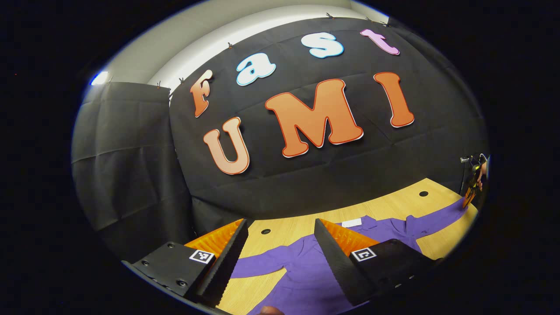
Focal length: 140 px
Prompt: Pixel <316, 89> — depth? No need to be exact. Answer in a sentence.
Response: I'd say 55 cm.

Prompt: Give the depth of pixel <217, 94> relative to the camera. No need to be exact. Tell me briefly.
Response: Looks like 75 cm.

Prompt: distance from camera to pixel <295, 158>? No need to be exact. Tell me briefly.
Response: About 68 cm from the camera.

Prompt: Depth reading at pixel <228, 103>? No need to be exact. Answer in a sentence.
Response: I'd estimate 73 cm.

